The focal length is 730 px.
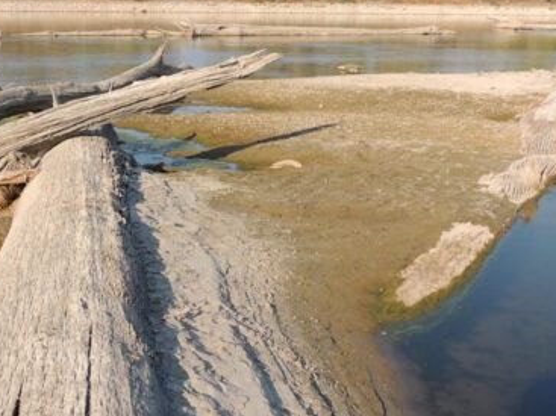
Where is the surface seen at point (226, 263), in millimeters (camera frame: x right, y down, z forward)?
(-439, 465, 6137)

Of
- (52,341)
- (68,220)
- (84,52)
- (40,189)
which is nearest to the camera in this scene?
(52,341)

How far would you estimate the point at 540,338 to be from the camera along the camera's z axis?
18.5 feet

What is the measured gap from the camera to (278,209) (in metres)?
7.89

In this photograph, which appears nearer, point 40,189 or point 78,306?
point 78,306

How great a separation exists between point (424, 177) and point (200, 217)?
3.24 m

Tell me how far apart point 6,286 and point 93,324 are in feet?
3.13

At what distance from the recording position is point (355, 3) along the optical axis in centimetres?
7422

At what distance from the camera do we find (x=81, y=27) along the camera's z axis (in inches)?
1661

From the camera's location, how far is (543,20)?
63.5m

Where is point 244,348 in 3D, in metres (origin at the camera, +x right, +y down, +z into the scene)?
(-0.22, 0.88, 4.62)

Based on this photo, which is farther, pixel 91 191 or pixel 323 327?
pixel 91 191

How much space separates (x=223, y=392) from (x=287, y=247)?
9.40 feet

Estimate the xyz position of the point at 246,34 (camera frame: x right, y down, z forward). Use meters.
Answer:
(-1.66, -8.95, 37.31)

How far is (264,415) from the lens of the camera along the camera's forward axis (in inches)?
153

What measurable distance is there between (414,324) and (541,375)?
912 mm

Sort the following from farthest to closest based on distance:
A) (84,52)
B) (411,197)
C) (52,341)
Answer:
1. (84,52)
2. (411,197)
3. (52,341)

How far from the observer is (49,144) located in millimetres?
8777

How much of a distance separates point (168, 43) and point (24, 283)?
96.7 ft

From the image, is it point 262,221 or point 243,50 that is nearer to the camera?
point 262,221

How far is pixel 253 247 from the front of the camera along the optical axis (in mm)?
6675

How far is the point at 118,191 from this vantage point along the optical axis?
7349 millimetres

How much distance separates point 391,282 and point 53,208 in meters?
2.92
